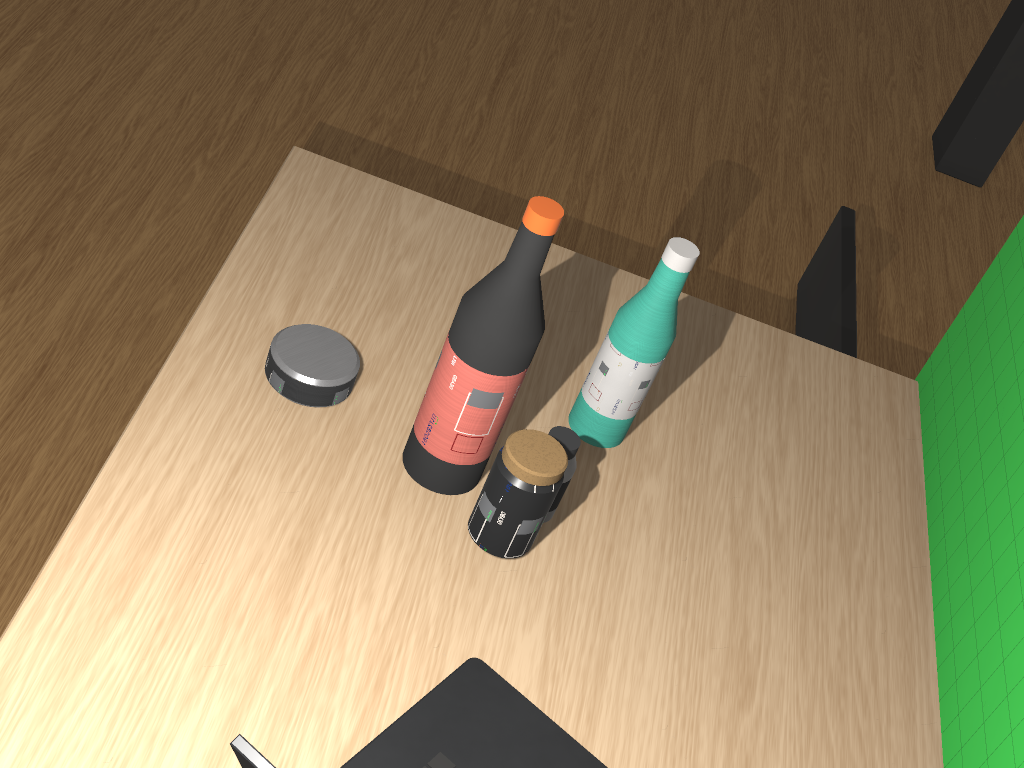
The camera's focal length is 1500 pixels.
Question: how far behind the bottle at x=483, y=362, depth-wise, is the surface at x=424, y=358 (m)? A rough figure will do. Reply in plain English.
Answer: Behind the bottle at x=483, y=362, at a greater camera distance, sits the surface at x=424, y=358, by 0.2 meters.

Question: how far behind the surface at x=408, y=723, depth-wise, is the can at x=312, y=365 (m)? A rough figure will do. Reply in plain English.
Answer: Behind the surface at x=408, y=723, at a greater camera distance, sits the can at x=312, y=365, by 0.2 meters.

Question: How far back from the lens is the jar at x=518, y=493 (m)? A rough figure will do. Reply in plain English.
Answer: In camera coordinates, the jar at x=518, y=493 has a depth of 1.3 meters.

